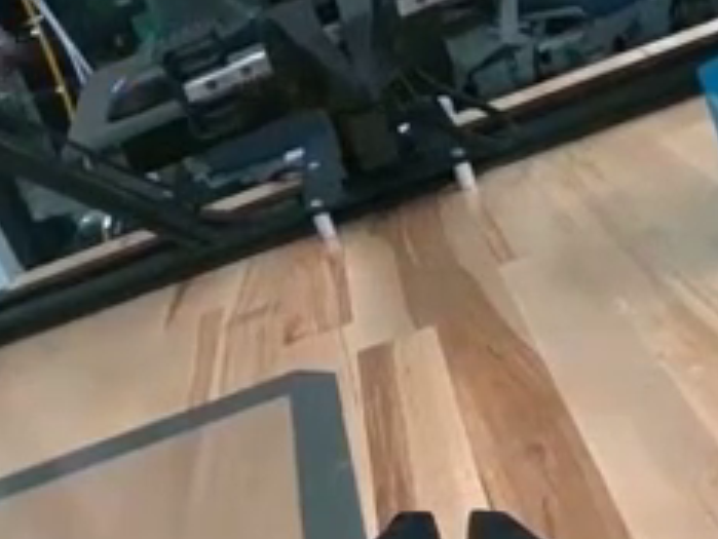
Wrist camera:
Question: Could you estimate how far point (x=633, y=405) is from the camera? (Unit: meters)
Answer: 0.404 meters

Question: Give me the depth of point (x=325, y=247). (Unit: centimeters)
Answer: 71.6 centimeters

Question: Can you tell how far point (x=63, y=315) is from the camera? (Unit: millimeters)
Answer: 777 millimeters

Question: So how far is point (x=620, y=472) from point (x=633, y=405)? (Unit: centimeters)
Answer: 4.5 centimeters

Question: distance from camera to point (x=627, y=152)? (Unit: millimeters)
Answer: 676 millimeters

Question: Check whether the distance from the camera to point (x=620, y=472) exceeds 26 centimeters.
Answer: yes

